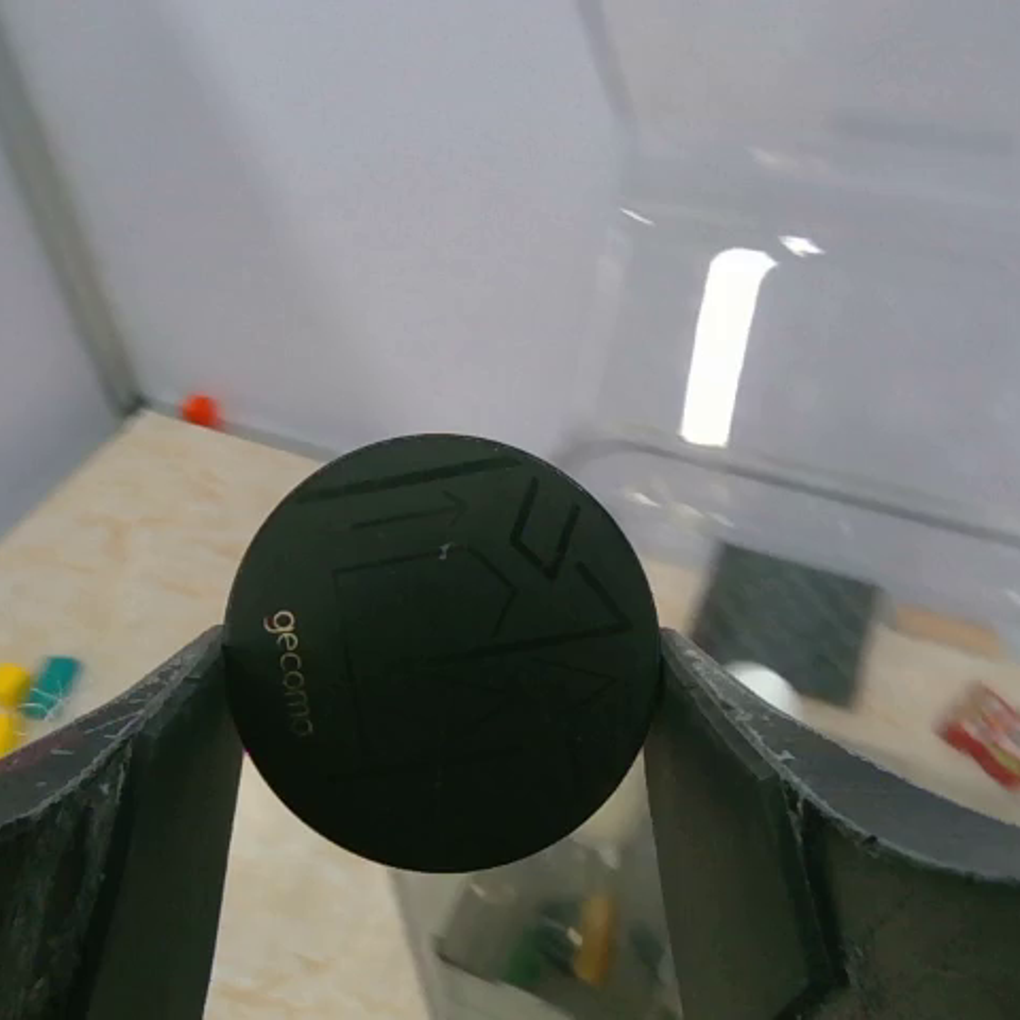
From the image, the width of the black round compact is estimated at 6 cm.
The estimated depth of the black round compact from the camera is 13 cm.
